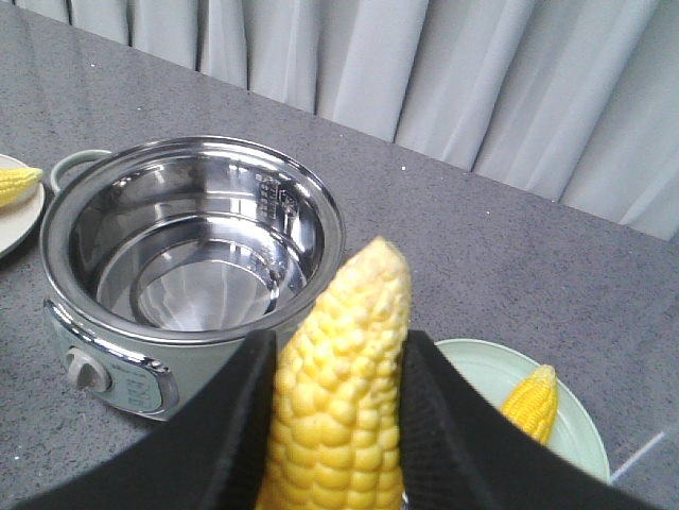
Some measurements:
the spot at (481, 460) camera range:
7 cm.
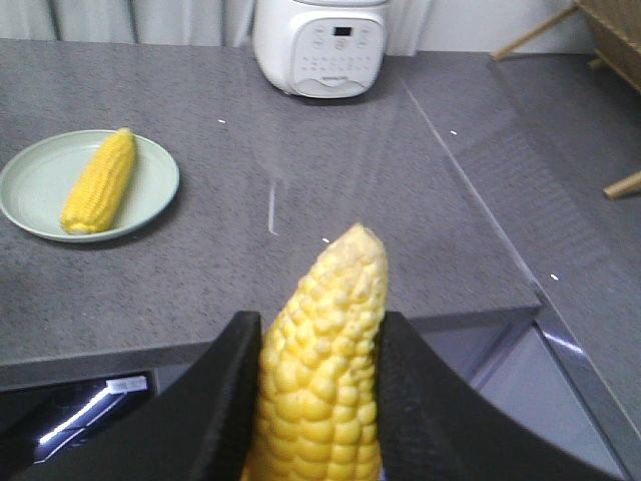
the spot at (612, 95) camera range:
102 cm.
